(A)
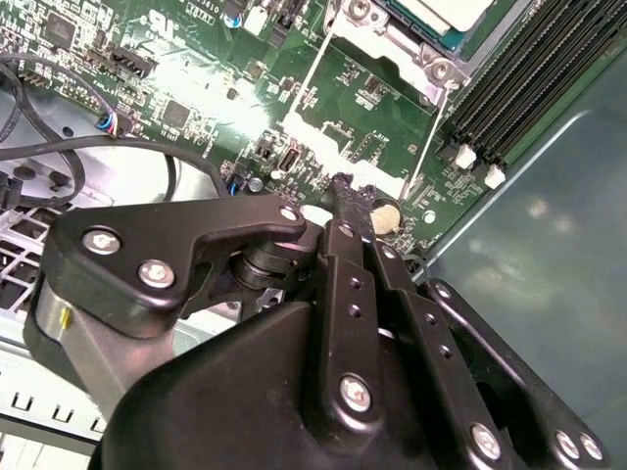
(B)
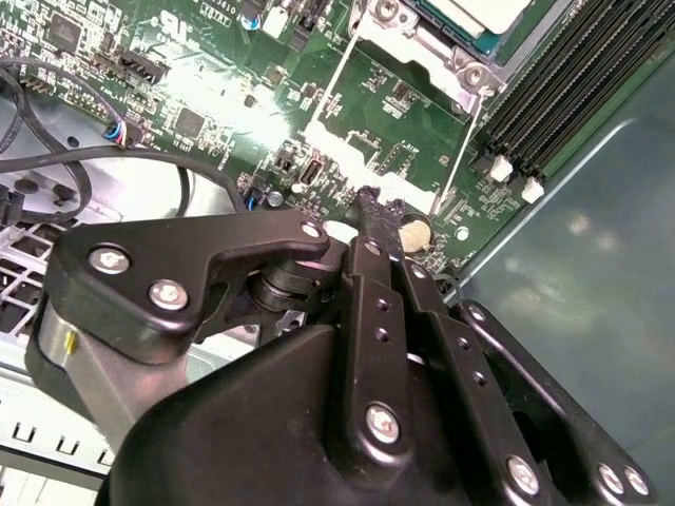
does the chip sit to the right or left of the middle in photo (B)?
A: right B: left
B: left
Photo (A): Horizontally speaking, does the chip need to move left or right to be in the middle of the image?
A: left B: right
B: right
